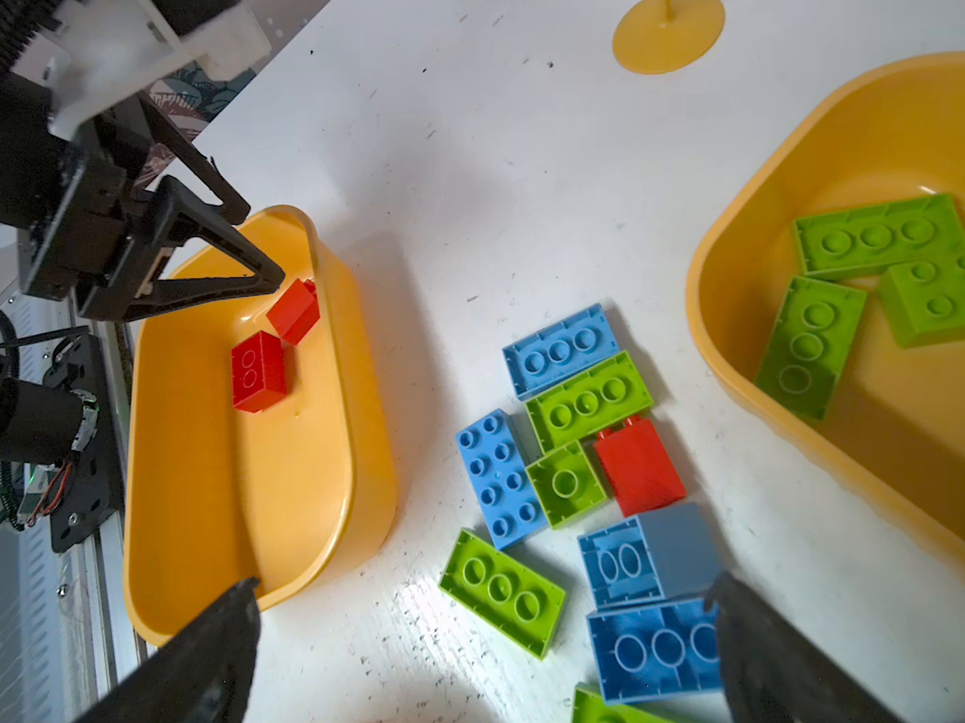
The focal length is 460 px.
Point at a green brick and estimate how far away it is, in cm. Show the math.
Pixel: (515, 599)
Endpoints: (449, 560), (556, 626)
Size in the image = √((556 − 449)² + (626 − 560)²) = 126 px
Actual size ≈ 6.4 cm
Distance from the camera = focal length × actual size ÷ size in the image = 460 × 6.4 ÷ 126 = 23.4 cm
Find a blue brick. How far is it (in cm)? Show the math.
Pixel: (579, 342)
Endpoints: (511, 376), (609, 328)
Size in the image = √((609 − 511)² + (376 − 328)²) = 109 px
Actual size ≈ 6.3 cm
Distance from the camera = focal length × actual size ÷ size in the image = 460 × 6.3 ÷ 109 = 26.6 cm
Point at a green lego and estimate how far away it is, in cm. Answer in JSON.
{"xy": [819, 316], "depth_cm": 22.0}
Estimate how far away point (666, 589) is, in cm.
18.7
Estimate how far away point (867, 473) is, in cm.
15.2
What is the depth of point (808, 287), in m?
0.225
